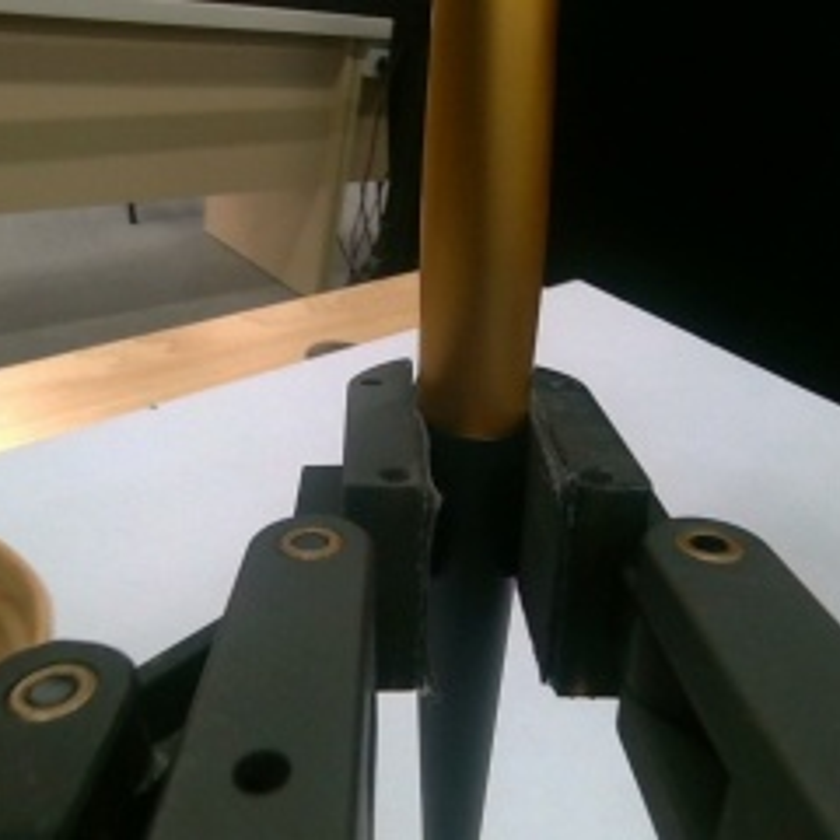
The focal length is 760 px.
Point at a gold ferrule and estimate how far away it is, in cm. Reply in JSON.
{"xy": [491, 82], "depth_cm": 8.0}
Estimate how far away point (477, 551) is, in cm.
9.7
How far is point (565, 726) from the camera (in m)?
0.270
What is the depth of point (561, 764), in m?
0.257
